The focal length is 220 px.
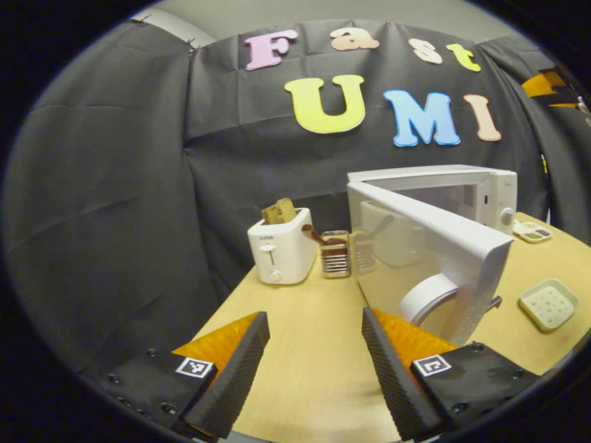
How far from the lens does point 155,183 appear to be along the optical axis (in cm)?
66.6

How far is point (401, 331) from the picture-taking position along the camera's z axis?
96 millimetres

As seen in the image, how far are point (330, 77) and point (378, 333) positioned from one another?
105.3 centimetres

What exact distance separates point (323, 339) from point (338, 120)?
860mm

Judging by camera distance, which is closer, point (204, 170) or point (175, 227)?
point (175, 227)

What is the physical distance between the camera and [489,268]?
86mm

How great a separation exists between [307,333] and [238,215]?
0.65m

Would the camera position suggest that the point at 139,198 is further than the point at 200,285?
No

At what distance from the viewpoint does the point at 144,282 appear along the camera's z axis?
58.2cm

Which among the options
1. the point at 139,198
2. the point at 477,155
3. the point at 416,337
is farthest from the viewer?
the point at 477,155

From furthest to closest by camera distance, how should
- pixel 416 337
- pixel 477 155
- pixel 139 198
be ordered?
pixel 477 155 > pixel 139 198 > pixel 416 337

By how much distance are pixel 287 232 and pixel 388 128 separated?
68.1 centimetres

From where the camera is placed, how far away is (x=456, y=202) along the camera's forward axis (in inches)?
17.08

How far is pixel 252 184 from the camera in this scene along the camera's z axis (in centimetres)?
85.0

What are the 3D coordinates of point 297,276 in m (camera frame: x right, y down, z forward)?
(0.003, 0.166, 0.543)

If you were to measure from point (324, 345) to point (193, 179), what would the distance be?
0.87m

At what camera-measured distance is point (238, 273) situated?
3.182ft

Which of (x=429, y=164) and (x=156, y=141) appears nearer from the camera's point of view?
(x=156, y=141)

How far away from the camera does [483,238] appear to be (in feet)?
0.31

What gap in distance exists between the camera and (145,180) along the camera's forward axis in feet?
2.04

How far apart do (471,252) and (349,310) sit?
0.37m

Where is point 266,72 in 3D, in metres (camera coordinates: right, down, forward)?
(-0.158, -0.810, 0.764)

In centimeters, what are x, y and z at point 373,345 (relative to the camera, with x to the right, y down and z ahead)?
(4.6, 8.6, 10.1)
